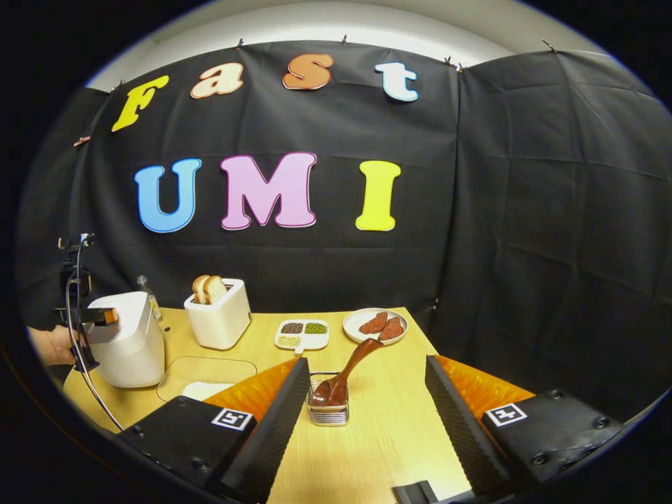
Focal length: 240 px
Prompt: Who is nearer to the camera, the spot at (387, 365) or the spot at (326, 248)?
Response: The spot at (387, 365).

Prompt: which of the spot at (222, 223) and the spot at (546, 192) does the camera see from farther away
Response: The spot at (222, 223).

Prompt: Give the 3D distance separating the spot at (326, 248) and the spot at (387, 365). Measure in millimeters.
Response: 542 millimetres.

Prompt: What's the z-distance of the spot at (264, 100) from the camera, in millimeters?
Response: 749 millimetres.

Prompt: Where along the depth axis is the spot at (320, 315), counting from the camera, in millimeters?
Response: 810 millimetres.

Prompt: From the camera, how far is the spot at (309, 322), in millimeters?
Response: 751 millimetres.

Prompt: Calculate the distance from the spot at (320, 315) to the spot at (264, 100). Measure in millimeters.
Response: 985 millimetres.

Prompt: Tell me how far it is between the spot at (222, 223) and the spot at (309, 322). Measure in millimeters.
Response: 531 millimetres.

